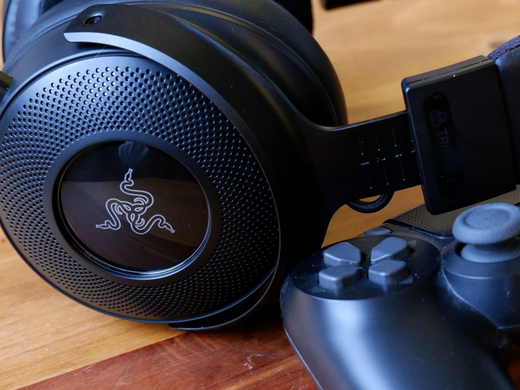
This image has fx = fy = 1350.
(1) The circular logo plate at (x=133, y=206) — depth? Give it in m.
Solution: Roughly 0.377 meters from the viewpoint.
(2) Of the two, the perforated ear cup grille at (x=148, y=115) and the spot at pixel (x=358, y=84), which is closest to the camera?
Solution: The perforated ear cup grille at (x=148, y=115) is the nearer one.
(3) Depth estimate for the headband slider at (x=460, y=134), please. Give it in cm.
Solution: That's 37.0 centimeters.
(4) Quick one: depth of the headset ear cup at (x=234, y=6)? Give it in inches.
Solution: Approximately 15.3 inches.
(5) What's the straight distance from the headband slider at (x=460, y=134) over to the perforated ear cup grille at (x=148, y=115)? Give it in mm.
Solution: Looks like 85 millimeters.
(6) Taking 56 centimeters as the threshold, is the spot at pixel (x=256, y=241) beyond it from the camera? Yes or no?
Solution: no
